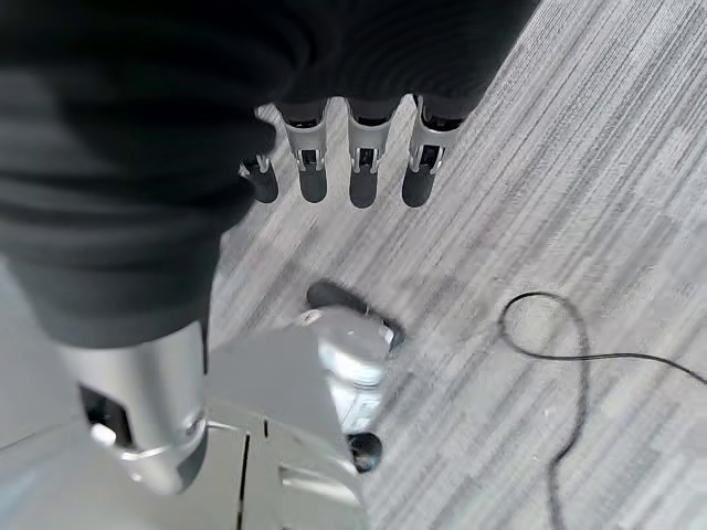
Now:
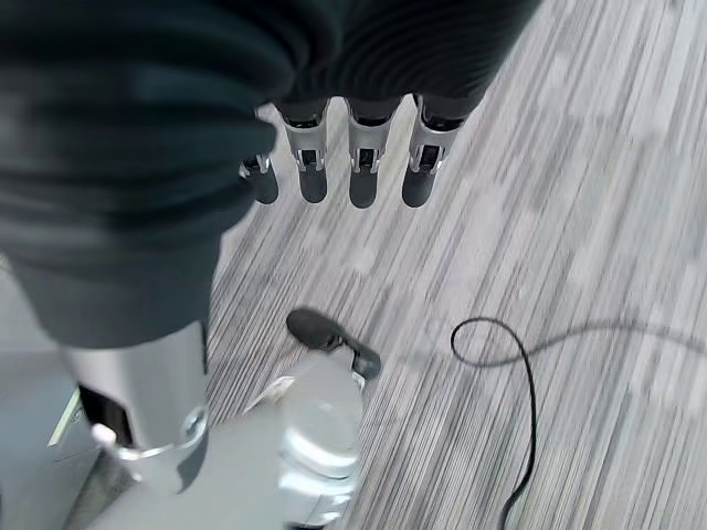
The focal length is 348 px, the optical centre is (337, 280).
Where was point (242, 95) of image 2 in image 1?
on the gripper
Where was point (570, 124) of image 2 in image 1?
[674, 218]
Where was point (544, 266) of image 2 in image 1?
[588, 381]
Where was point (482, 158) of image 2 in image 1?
[556, 242]
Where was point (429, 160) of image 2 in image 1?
on the gripper
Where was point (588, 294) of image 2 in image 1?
[625, 419]
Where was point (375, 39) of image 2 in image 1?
on the gripper
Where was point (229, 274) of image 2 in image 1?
[252, 320]
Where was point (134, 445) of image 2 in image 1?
on the gripper
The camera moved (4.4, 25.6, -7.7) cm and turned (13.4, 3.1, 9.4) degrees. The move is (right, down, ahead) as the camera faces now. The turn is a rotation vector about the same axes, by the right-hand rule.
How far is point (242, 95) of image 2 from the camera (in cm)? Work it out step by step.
Same point in image 1: it moves with the camera, so can't triangulate
Depth by eye: about 5.3 cm
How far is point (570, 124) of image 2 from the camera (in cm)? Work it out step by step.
Same point in image 1: (674, 218)
Lens distortion: small
Corrected for the turn = (674, 218) rotated by (-13.4, -3.1, -9.4) degrees = (623, 252)
Shift in y = 252 - 124 = 128 px
Pixels from centre = 252 - 280 = -28 px
Depth = (focal length * move down - pixels from centre * move ahead) / shift = (348 * 25.6 - (-28) * (-7.7)) / 128 = (8908.8 - 215.6) / 128 = 8693.2 / 128 = 67.9 cm
